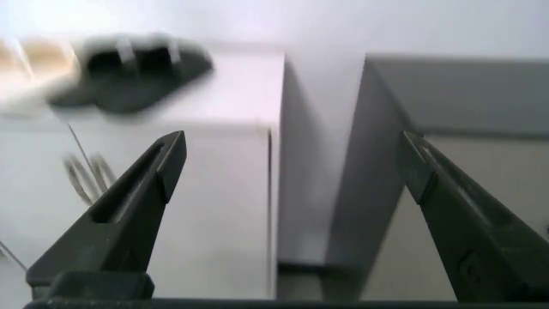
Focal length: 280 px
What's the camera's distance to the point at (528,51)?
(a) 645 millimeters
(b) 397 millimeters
(a)
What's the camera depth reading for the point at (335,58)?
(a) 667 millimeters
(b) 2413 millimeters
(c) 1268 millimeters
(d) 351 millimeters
(a)
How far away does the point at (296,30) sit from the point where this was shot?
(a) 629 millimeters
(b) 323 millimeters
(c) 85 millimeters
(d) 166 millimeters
(a)
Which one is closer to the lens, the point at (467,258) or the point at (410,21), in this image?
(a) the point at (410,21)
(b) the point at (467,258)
(b)
